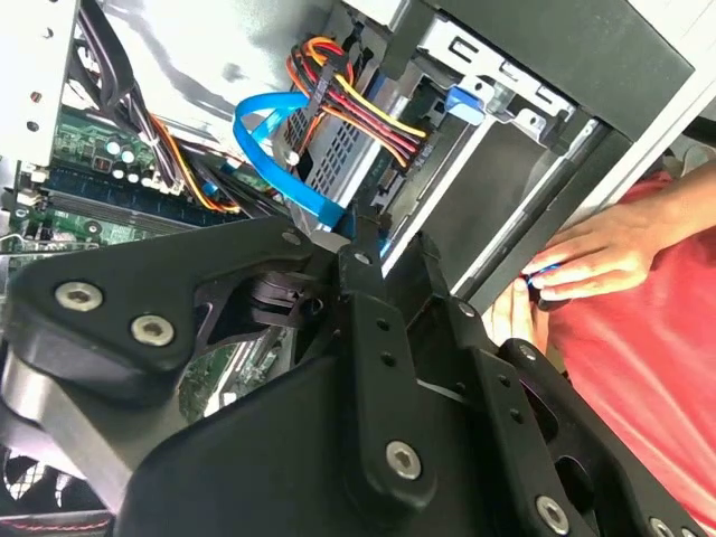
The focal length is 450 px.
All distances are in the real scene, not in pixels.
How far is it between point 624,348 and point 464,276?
1.795 feet

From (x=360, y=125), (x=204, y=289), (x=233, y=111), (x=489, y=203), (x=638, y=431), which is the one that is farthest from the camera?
(x=638, y=431)

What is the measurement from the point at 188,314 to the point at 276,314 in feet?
0.133

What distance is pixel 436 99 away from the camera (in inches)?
7.32

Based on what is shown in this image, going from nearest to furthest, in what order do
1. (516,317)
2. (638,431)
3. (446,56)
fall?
(446,56), (516,317), (638,431)

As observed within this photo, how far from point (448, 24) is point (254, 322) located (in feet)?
0.391

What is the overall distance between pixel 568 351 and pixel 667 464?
0.718ft

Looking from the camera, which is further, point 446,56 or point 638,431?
point 638,431

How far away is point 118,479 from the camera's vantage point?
0.062m

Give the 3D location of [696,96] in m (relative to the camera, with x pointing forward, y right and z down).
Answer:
(0.432, 0.335, -0.166)

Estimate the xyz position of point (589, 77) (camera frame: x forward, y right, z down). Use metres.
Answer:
(0.176, 0.093, -0.075)

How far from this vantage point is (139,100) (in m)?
0.225

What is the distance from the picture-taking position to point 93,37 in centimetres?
15.9

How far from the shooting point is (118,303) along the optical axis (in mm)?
72

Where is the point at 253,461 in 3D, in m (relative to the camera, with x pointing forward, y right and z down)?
(0.063, -0.015, 0.028)

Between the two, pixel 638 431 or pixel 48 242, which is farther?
pixel 638 431

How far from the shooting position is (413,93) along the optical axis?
0.638 ft

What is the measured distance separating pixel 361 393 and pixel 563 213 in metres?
0.188

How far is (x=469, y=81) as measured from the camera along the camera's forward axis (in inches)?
7.01

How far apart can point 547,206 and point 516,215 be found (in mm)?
15

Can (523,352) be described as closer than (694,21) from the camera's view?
Yes

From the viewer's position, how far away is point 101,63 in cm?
16.9

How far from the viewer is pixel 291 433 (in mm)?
69
